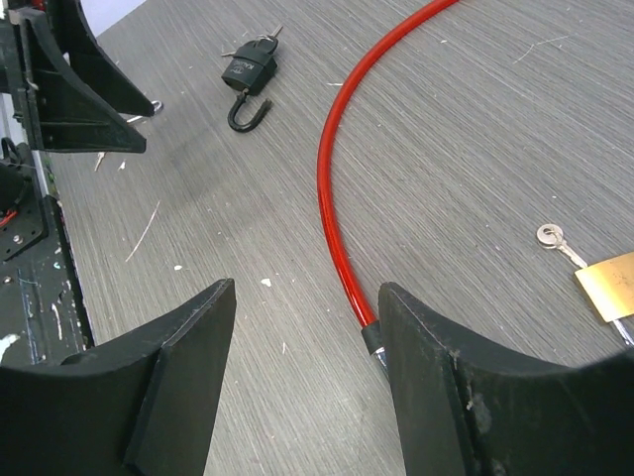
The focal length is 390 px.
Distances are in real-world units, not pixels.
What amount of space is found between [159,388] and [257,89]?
44.9cm

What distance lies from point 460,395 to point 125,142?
0.35m

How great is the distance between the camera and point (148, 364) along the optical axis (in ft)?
0.24

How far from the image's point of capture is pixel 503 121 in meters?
0.36

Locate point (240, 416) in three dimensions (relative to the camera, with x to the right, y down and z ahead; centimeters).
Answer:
(-6.0, 14.7, 32.6)

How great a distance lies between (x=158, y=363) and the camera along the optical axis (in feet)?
0.25

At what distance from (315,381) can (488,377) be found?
0.908ft

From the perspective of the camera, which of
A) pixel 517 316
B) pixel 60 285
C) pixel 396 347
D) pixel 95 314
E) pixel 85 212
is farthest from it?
pixel 85 212

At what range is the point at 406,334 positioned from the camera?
0.11 m

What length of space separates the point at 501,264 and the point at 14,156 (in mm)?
659

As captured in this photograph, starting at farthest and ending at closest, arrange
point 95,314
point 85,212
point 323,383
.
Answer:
point 85,212 → point 95,314 → point 323,383

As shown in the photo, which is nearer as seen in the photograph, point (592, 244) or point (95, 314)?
point (592, 244)

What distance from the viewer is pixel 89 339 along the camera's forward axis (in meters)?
0.41

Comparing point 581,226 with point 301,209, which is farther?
point 301,209

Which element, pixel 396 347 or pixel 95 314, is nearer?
pixel 396 347

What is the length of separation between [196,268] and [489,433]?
371 millimetres

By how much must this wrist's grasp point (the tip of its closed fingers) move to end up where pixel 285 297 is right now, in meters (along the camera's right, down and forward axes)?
(-0.022, 0.033, 0.208)

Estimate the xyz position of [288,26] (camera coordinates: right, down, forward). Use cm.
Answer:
(-3.0, -28.7, 51.4)

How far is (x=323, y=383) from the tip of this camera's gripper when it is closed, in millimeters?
193

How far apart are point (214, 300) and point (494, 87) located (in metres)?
0.37

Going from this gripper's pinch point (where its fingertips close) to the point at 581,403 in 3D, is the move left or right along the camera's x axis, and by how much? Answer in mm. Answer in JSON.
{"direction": "right", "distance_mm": 33}

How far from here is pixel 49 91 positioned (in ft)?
0.98

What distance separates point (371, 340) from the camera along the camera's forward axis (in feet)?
0.97

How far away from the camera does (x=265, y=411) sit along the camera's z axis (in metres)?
0.32

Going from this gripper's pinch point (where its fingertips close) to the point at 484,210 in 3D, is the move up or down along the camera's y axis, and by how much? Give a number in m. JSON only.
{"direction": "up", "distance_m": 0.045}

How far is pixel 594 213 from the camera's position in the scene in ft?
1.00

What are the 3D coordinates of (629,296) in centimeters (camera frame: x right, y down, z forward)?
(21.5, 3.6, 26.1)
